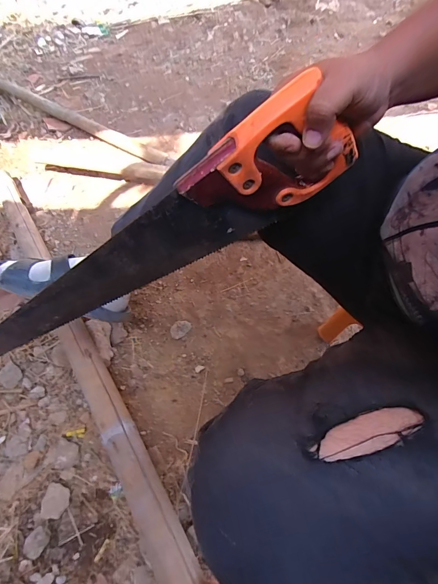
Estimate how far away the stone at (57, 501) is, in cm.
59.0
